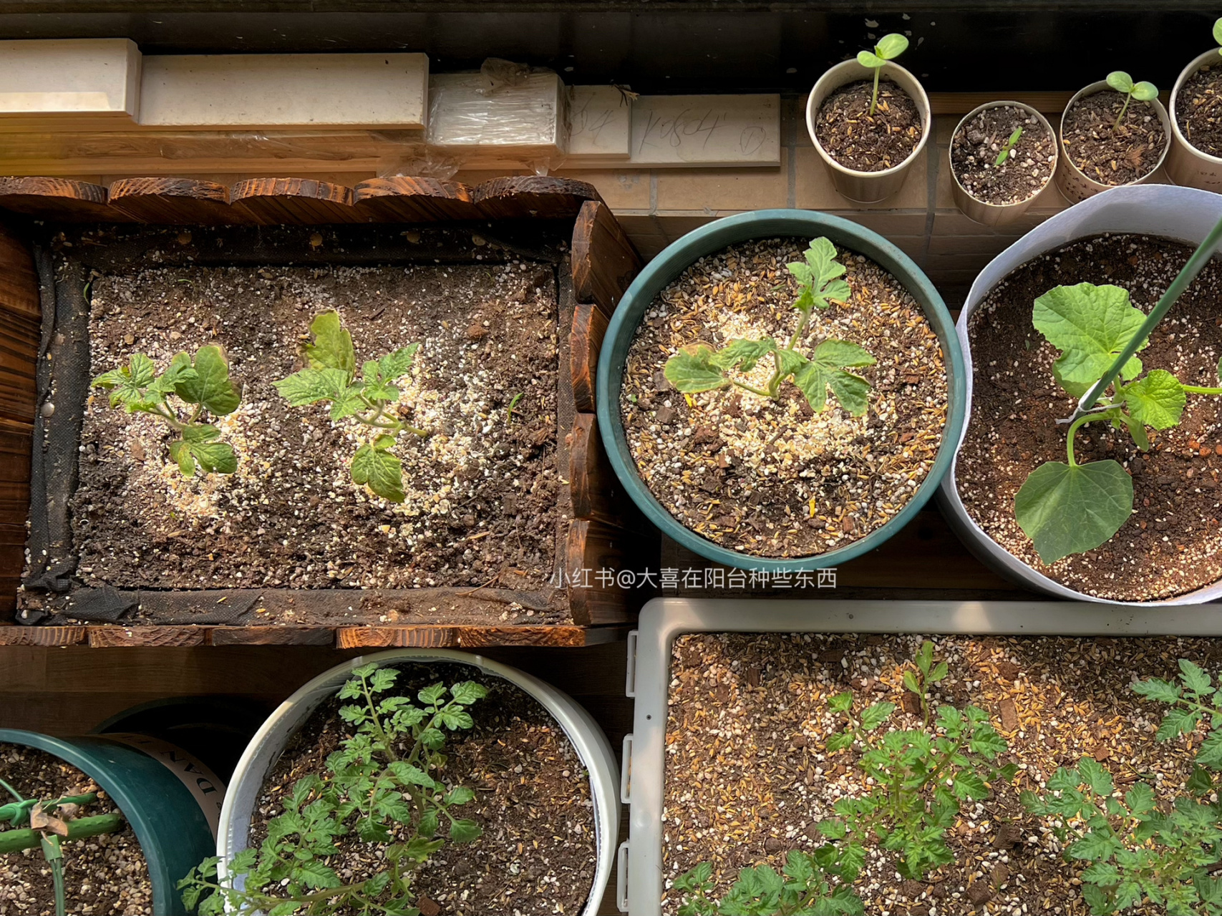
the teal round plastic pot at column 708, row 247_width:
10.2 inches
